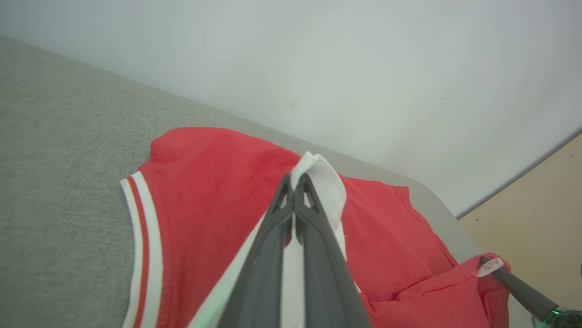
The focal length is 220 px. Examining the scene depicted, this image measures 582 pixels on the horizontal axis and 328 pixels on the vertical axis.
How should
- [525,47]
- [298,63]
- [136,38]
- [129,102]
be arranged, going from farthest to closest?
1. [525,47]
2. [298,63]
3. [136,38]
4. [129,102]

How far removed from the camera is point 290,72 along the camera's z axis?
462 millimetres

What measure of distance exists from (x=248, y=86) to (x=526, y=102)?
881mm

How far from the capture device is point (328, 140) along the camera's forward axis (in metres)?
0.604

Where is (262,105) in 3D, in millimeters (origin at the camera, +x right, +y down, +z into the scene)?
(-67, -153, 496)

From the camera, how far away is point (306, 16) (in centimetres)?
39.9

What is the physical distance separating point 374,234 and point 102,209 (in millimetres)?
301

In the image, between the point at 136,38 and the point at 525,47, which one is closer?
the point at 136,38

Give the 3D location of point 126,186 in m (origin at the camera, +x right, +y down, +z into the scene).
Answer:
(-0.128, 0.010, 0.165)

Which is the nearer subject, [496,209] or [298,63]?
[298,63]

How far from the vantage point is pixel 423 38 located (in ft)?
1.557

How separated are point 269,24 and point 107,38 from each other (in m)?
0.275

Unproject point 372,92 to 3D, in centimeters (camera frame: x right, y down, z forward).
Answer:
(19.9, -19.9, 53.9)

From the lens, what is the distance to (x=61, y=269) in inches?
4.38

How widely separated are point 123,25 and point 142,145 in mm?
291

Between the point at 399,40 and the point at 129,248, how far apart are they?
580 mm

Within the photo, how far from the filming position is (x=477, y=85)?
1.941ft

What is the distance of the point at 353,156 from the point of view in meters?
0.666

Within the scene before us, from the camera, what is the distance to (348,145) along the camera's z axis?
2.085 feet

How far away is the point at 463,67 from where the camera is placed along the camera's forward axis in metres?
0.544

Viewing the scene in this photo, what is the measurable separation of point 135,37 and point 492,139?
1078 mm

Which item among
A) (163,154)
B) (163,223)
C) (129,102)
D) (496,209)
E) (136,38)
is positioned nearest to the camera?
(163,223)

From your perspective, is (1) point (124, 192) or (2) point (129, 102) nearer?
(1) point (124, 192)
